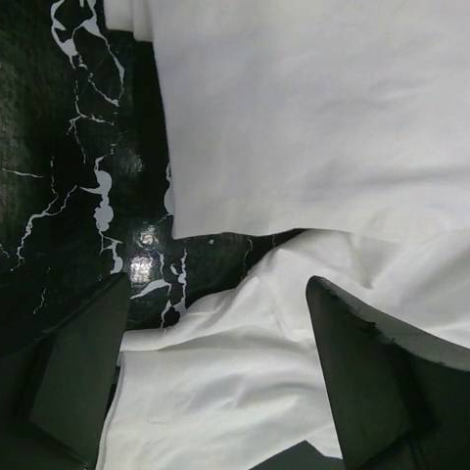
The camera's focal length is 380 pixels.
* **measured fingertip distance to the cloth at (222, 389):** 11 cm
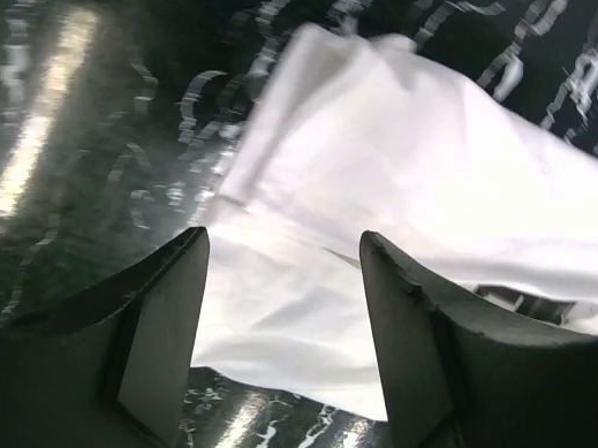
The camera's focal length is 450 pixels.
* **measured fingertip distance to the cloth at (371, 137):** 12 cm
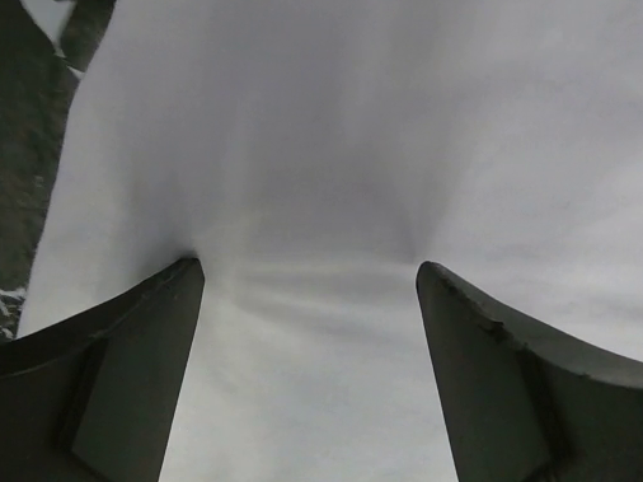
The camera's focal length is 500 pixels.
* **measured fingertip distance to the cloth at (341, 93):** 5 cm
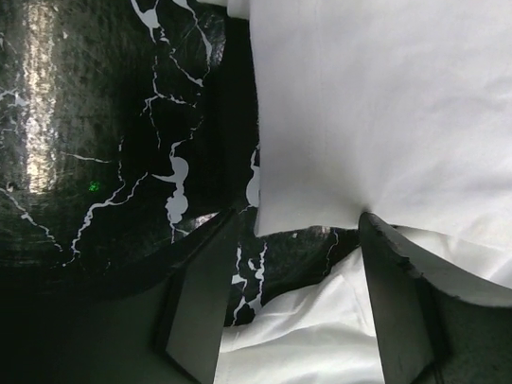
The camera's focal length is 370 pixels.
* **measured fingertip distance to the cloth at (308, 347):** 10 cm
